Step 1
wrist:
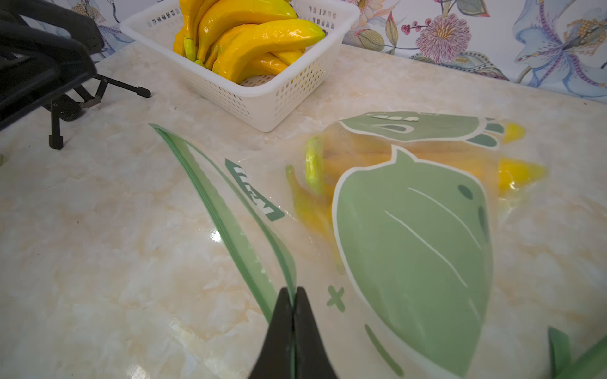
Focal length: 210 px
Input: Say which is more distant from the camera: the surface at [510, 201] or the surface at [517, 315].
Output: the surface at [510, 201]
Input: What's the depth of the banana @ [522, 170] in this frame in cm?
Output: 27.9 cm
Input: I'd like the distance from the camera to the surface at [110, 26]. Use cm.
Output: 54.4 cm
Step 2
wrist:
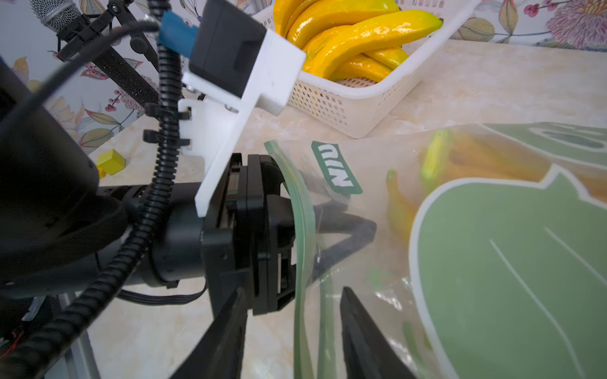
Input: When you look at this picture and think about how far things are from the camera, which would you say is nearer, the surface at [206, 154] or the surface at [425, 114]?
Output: the surface at [206, 154]
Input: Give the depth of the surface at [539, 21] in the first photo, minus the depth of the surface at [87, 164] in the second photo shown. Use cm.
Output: 25.5 cm
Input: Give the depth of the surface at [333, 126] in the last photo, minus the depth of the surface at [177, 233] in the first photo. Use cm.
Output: 6.8 cm
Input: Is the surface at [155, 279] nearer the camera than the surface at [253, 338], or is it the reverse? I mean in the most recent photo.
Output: the surface at [155, 279]
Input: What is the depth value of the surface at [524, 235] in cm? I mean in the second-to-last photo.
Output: 24.7 cm
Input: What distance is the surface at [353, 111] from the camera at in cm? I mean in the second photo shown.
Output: 26.5 cm
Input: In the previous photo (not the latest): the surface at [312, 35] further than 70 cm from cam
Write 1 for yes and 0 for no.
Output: 0
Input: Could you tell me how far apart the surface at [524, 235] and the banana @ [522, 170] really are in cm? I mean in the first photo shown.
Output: 8.5 cm
